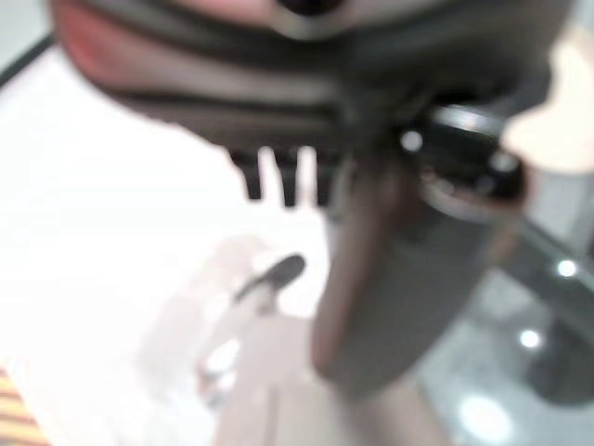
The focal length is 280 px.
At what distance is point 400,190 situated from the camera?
6.2 cm

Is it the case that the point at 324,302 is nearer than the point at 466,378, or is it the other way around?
the point at 324,302

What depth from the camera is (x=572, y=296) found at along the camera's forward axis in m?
0.20

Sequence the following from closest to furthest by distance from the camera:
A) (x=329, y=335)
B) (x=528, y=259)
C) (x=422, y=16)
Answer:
(x=422, y=16) → (x=329, y=335) → (x=528, y=259)

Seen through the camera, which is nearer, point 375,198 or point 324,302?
point 375,198

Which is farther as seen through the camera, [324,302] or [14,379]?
[14,379]

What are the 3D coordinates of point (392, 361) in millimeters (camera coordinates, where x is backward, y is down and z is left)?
(-101, 46, -29)

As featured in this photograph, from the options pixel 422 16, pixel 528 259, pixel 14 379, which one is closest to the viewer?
pixel 422 16

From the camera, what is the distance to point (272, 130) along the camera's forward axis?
0.06 meters

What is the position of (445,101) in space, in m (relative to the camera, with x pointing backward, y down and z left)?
(-0.053, -0.025, -0.025)

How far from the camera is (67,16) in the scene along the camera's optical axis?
1.68 inches

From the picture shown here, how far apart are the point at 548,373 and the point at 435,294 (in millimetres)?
233

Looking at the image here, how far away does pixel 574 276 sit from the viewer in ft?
0.65

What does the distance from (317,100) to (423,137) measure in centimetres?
2.3

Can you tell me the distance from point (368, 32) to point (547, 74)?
5.6cm

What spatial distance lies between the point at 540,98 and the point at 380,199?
48 millimetres

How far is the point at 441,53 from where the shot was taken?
4.0 cm

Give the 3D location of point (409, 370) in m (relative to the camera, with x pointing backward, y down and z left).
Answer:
(-0.103, 0.049, -0.036)

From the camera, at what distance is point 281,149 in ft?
0.26

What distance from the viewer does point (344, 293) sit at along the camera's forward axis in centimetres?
8.9

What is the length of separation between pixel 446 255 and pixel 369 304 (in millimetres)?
31

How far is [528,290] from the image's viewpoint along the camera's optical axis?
0.711 feet
